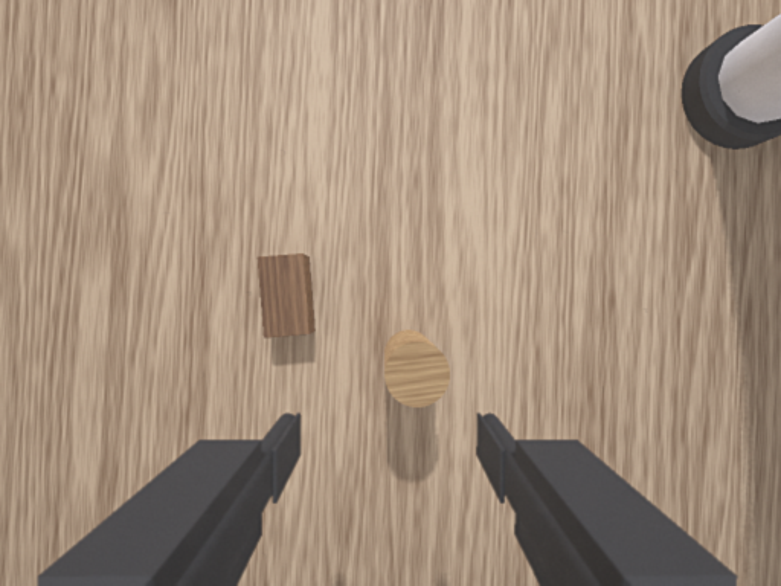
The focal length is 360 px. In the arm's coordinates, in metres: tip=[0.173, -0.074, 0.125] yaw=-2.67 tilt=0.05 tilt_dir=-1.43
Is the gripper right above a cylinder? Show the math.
Cylinder: pixel (415, 370)
Where the gripper would land: (386, 382)
Error right in the image: about 0.017 m
Error up in the image: about 0.007 m
Image right, in the arm's axes = (cos(yaw), sin(yaw)) = (cos(-2.67), sin(-2.67)) = (-0.891, -0.454)
Image up, in the arm's axes = (-sin(yaw), cos(yaw)) = (0.454, -0.891)
Move = error right * image right + error up * image up = 0.017 * (-0.891, -0.454) + 0.007 * (0.454, -0.891) = (-0.012, -0.014) m
Target = tip + move = (0.173, -0.074) + (-0.012, -0.014) = (0.161, -0.088) m
Distance to move = sqrt((-0.012)^2 + (-0.014)^2) = 0.018 m
Lined up (within 0.02 m)? 0.018 < 0.02, so yes
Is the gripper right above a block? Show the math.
Block: pixel (286, 295)
Where the gripper would land: (386, 382)
Error right in the image: about -0.072 m
Error up in the image: about 0.051 m
Image right, in the arm's axes = (cos(yaw), sin(yaw)) = (cos(-2.67), sin(-2.67)) = (-0.891, -0.454)
Image up, in the arm's axes = (-sin(yaw), cos(yaw)) = (0.454, -0.891)
Move = error right * image right + error up * image up = -0.072 * (-0.891, -0.454) + 0.051 * (0.454, -0.891) = (0.087, -0.013) m
Target = tip + move = (0.173, -0.074) + (0.087, -0.013) = (0.260, -0.087) m
Distance to move = sqrt(0.087^2 + (-0.013)^2) = 0.088 m
Lined up (within 0.02 m)? 0.088 >= 0.02, so no
